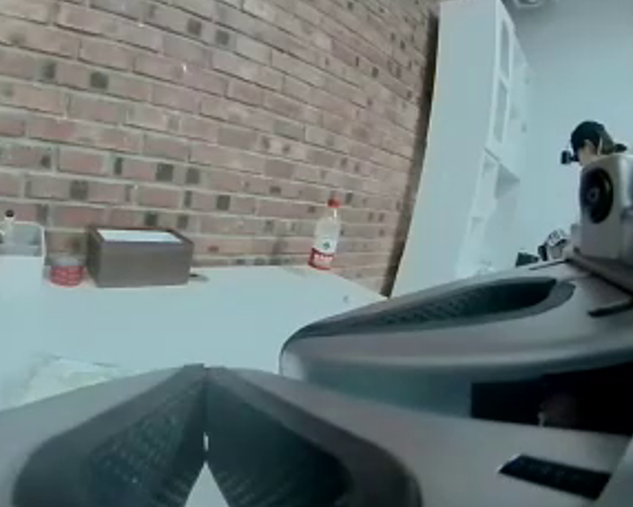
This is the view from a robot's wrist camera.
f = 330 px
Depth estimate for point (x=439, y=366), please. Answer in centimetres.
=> 7.9 centimetres
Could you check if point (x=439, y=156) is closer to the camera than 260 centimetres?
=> yes
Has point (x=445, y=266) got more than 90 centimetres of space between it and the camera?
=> yes
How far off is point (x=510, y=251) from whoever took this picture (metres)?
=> 2.061 metres
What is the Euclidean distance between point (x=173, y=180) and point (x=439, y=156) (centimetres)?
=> 112.5 centimetres
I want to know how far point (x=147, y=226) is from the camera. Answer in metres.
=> 0.691 metres
